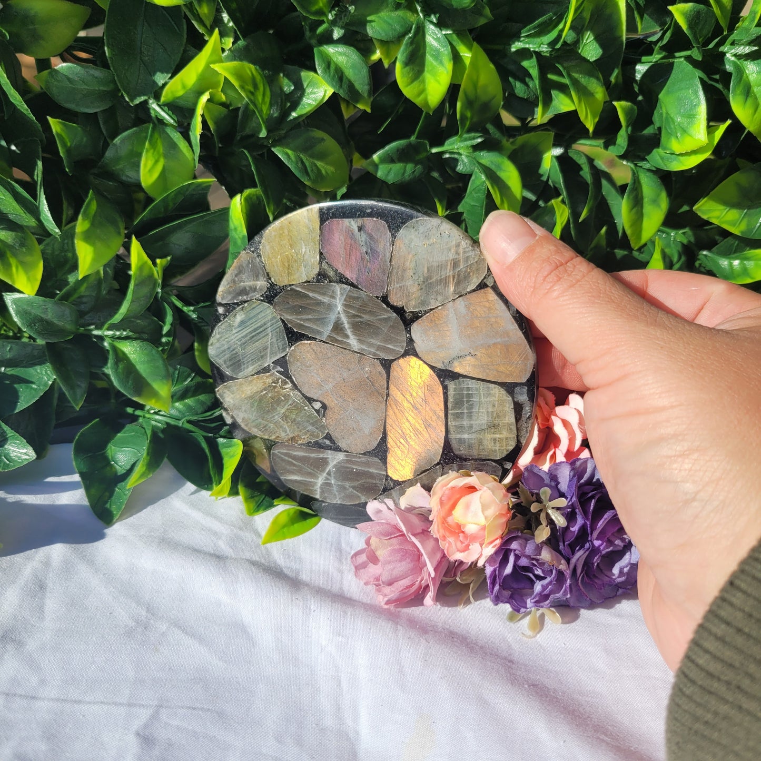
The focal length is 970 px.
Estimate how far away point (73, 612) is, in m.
0.302
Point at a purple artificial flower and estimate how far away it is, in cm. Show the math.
Location: (587, 532)
Edge pixels: (562, 463), (613, 596)
Size in the image = √((613 - 562)² + (596 - 463)²) = 142 px
True size ≈ 4.3 cm
Depth = focal length × true size / size in the image = 970 × 4.3 / 142 = 29.4 cm
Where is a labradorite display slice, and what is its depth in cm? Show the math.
Location: (343, 318)
Edge pixels: (278, 297), (405, 341)
Size in the image = √((405 - 278)² + (341 - 297)²) = 134 px
True size ≈ 4.1 cm
Depth = focal length × true size / size in the image = 970 × 4.1 / 134 = 29.7 cm
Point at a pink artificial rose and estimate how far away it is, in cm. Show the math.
Location: (400, 551)
Edge pixels: (402, 601), (405, 493)
Size in the image = √((405 - 402)² + (601 - 493)²) = 108 px
True size ≈ 3.3 cm
Depth = focal length × true size / size in the image = 970 × 3.3 / 108 = 29.6 cm
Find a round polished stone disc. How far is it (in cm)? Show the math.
Location: (368, 355)
Edge pixels: (217, 292), (530, 424)
Size in the image = √((530 - 217)² + (424 - 292)²) = 340 px
True size ≈ 10.4 cm
Depth = focal length × true size / size in the image = 970 × 10.4 / 340 = 29.7 cm
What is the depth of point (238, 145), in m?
0.290
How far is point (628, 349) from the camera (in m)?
0.267
